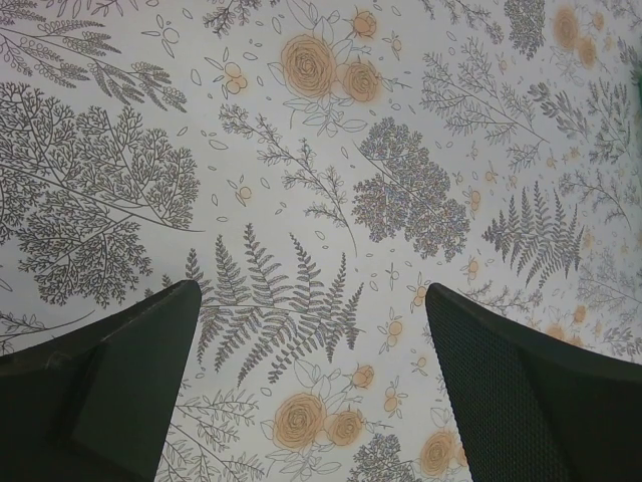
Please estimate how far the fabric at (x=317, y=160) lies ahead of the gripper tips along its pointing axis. 128 mm
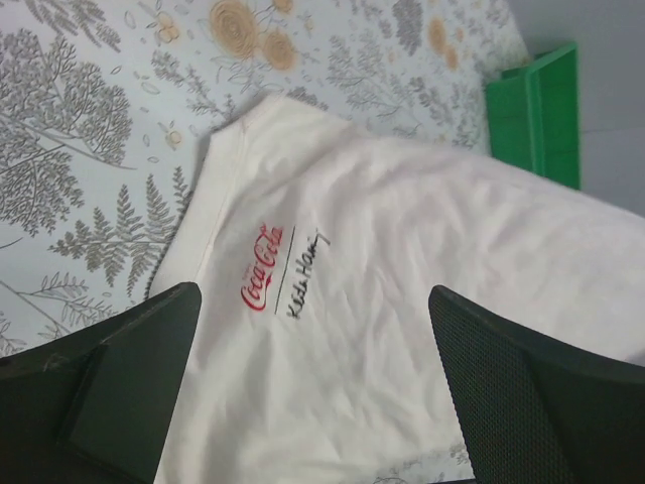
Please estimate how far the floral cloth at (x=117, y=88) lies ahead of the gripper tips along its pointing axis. 136 mm
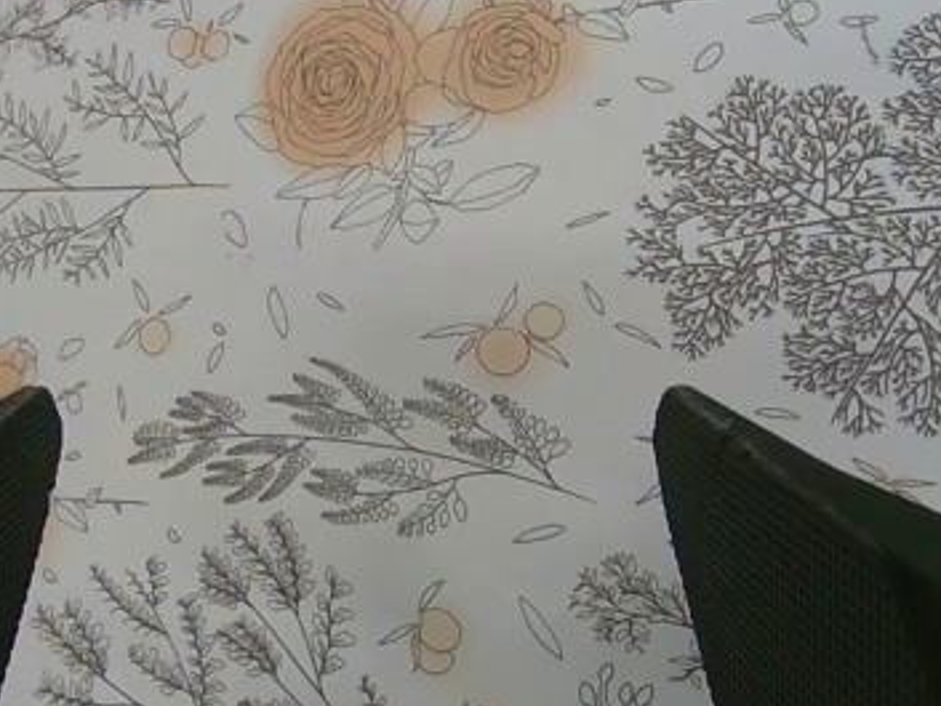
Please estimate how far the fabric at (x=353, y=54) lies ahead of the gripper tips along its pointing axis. 122 mm
